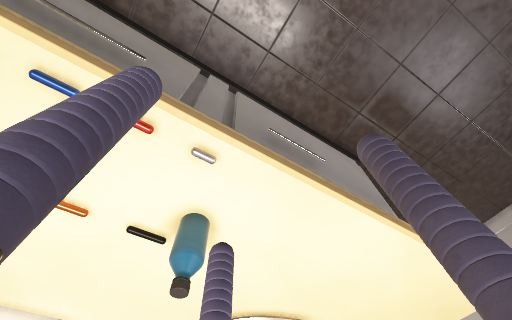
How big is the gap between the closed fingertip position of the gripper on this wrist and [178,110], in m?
0.318

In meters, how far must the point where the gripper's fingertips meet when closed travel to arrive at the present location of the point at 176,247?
0.383

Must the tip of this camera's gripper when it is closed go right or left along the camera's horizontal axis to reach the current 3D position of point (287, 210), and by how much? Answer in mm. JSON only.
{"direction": "right", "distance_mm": 73}

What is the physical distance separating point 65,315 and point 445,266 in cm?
98.5

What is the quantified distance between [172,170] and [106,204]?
170mm

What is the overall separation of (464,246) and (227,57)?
49.54 inches

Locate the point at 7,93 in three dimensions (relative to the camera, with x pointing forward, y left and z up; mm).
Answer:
(393, 394, 105)

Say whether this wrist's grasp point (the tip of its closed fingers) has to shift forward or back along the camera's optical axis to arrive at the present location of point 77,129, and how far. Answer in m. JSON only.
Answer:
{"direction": "back", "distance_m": 0.085}

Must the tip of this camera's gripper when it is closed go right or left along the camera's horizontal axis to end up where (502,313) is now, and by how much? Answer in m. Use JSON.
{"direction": "right", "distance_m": 0.060}

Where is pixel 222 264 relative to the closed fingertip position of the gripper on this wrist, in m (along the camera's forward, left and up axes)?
(0.010, 0.016, -0.059)

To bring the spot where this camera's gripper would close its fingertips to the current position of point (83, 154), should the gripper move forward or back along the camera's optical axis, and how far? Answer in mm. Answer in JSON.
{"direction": "back", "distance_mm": 85}

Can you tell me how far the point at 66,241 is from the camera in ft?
1.859

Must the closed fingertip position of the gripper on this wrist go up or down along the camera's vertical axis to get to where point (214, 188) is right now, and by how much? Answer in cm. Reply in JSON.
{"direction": "down", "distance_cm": 5.4}

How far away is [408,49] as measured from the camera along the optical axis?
1.211 m

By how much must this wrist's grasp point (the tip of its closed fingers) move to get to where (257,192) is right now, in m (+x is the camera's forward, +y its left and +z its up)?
(0.374, -0.007, -0.063)

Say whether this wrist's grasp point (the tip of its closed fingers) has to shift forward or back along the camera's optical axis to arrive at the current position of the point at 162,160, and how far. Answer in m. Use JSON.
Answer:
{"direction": "forward", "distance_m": 0.326}

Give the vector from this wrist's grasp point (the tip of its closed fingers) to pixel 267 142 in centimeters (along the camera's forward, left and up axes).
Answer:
(73.6, -4.5, 6.6)

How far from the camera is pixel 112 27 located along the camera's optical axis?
0.912m

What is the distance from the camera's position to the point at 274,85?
4.185ft

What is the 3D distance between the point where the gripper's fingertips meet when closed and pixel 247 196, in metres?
0.385
